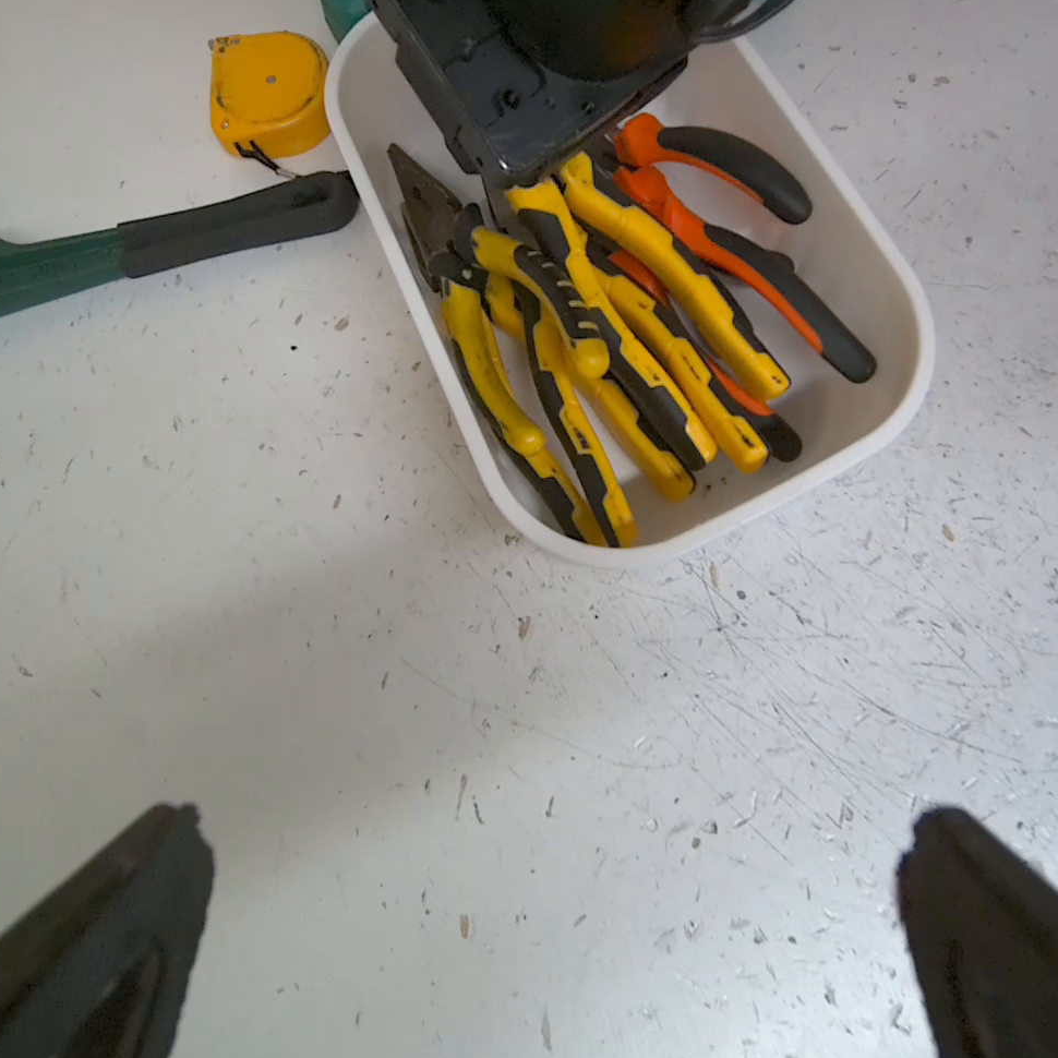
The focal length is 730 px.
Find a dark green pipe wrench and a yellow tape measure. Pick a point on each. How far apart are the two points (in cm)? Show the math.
Dark green pipe wrench: at (83, 255), depth ≈ 32.8 cm
Yellow tape measure: at (268, 97), depth ≈ 34.8 cm
Offset in the image plane ≈ 10.6 cm
Depth offset = 34.8 - 32.8 = 2.0 cm
Total distance = √(offset in the image plane² + depth offset²) = √(10.6² + 2.0²) = 10.8 cm
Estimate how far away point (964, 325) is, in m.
0.316
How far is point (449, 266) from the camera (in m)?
0.298
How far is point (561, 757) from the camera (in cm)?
26.4
